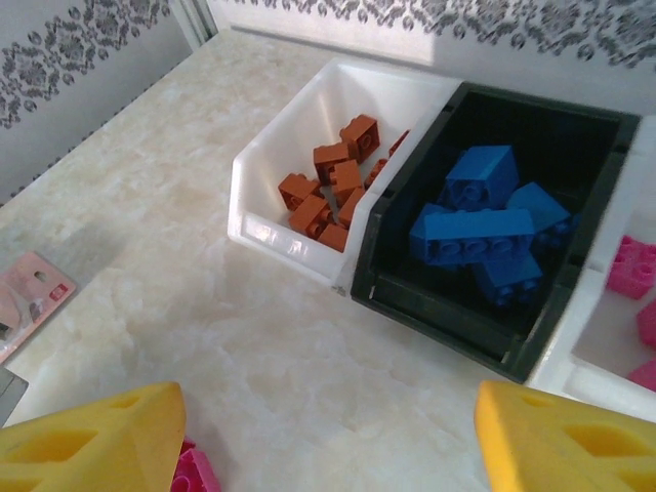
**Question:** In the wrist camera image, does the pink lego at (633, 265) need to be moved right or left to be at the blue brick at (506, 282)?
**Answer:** left

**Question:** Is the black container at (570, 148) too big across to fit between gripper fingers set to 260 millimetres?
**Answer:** no

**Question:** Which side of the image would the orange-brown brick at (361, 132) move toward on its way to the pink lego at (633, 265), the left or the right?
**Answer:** right

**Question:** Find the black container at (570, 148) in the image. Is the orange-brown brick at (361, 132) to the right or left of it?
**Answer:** left

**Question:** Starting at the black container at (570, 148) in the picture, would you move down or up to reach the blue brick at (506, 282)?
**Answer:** down

